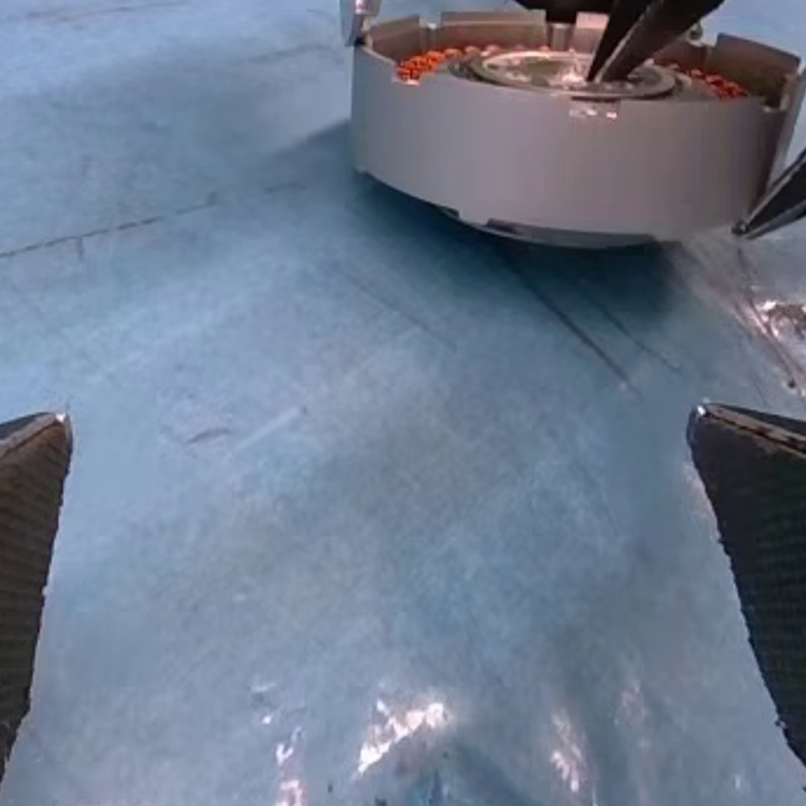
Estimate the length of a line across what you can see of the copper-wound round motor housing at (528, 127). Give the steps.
Real size: about 8.6 cm
Edge pixels: (351, 121), (789, 138)
Size in pixels = sqrt((789 - 351)^2 + (138 - 121)^2) = 438 px
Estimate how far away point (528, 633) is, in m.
0.136
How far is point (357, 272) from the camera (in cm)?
18.8
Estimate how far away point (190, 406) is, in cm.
15.6
